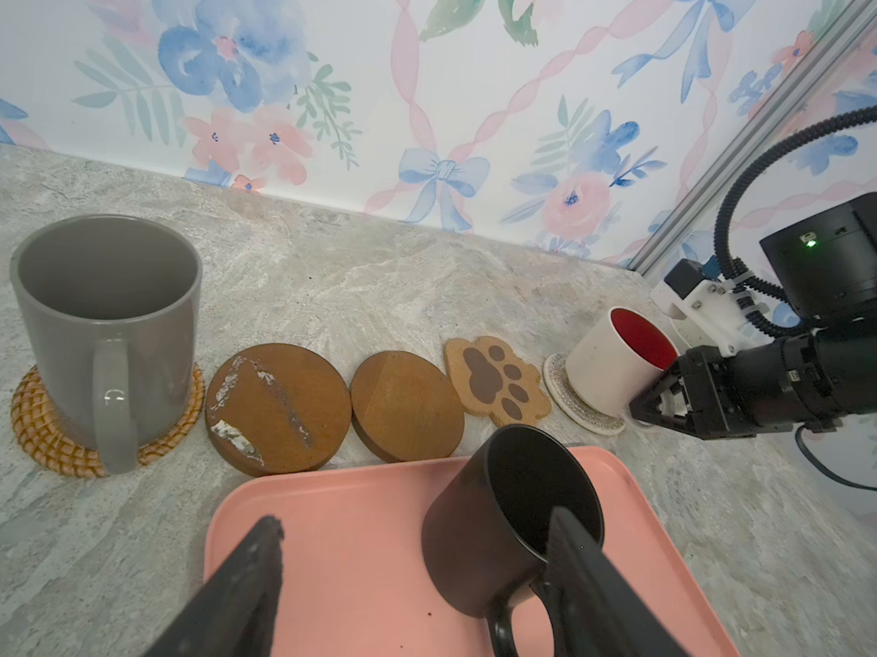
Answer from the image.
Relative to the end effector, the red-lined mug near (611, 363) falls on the right.
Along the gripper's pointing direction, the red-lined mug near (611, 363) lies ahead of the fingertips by 27.6 centimetres.
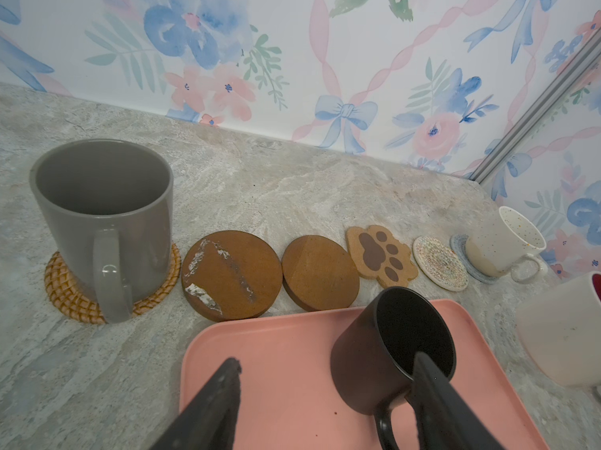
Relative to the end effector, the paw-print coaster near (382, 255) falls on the right.
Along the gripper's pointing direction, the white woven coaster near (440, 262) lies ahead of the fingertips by 31.8 centimetres.
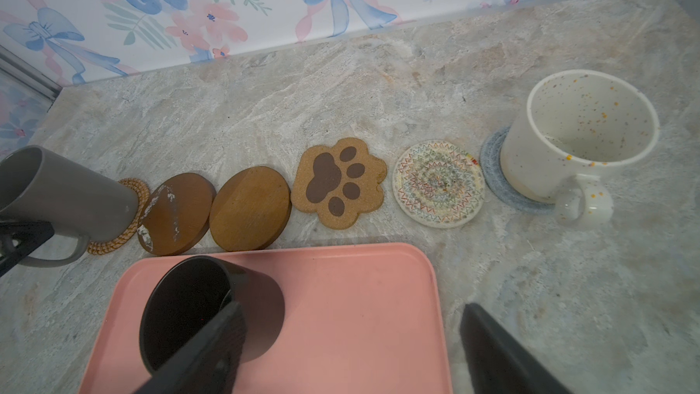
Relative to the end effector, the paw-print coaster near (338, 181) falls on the left.
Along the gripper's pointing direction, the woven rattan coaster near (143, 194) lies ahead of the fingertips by 26.8 centimetres.
